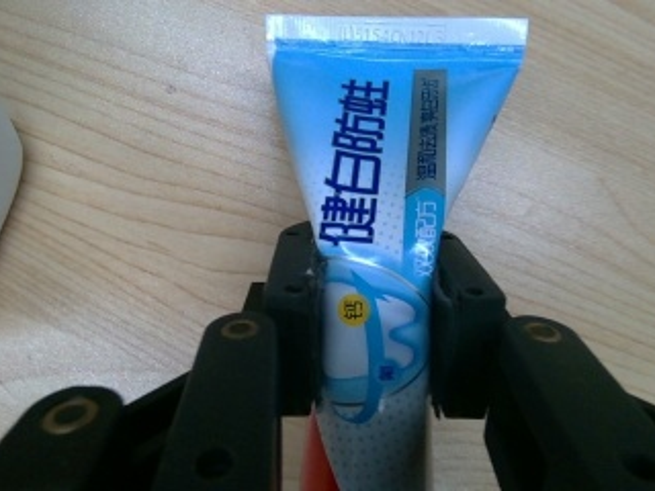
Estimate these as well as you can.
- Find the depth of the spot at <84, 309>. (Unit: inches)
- Somewhere near 4.6 in.
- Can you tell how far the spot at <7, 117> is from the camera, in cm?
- About 11.0 cm from the camera.
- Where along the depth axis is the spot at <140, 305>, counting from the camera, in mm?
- 119 mm.
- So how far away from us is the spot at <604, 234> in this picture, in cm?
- It's roughly 12.8 cm from the lens.
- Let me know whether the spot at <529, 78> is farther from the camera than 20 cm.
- no
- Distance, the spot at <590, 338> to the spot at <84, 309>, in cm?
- My estimate is 14.0 cm.
